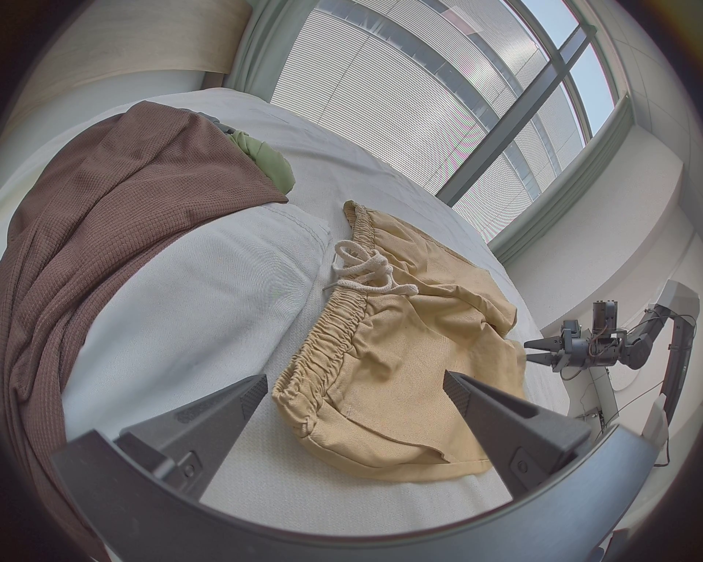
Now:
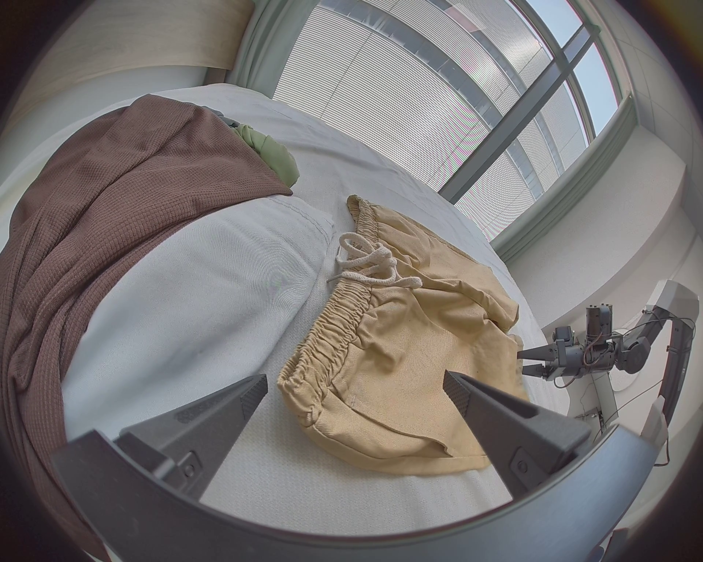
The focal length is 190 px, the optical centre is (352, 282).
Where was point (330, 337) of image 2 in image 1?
[325, 347]
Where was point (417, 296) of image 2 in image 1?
[413, 303]
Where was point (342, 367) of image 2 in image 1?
[338, 377]
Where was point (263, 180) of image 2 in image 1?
[257, 188]
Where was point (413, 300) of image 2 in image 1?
[409, 307]
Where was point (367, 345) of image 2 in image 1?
[362, 355]
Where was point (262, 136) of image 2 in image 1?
[258, 143]
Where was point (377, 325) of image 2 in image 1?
[373, 334]
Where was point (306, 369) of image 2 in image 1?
[300, 380]
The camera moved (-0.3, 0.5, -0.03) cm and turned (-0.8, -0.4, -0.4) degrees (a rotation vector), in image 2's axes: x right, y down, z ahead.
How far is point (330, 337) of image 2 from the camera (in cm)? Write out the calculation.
Match in image 1: (325, 347)
Lens distortion: small
Without the rotation = (325, 347) rotated by (0.8, 0.4, 0.4) degrees = (326, 344)
Parallax in y = 344 - 337 = 7 px, too small to triangulate
Depth by eye ≈ 12.5 cm
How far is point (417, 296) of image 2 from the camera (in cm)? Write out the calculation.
Match in image 1: (413, 303)
Lens distortion: small
Without the rotation = (413, 303) rotated by (0.8, 0.4, 0.4) degrees = (414, 301)
Parallax in y = 301 - 296 = 5 px, too small to triangulate
Depth by eye ≈ 20.7 cm
